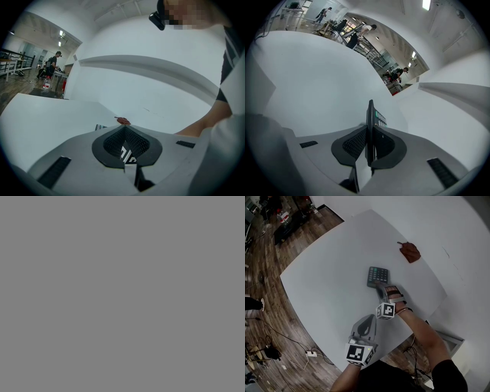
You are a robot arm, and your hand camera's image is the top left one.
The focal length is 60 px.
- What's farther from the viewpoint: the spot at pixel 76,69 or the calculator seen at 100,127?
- The spot at pixel 76,69 is deeper.
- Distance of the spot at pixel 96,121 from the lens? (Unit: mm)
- Somewhere near 400 millimeters.
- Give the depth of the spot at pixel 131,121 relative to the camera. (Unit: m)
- 0.599 meters or so.
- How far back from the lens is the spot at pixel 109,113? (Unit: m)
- About 0.635 meters.
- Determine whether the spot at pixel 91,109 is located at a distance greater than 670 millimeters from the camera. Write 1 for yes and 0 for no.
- 0
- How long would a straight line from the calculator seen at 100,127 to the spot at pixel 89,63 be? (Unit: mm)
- I'd say 1441 millimeters.
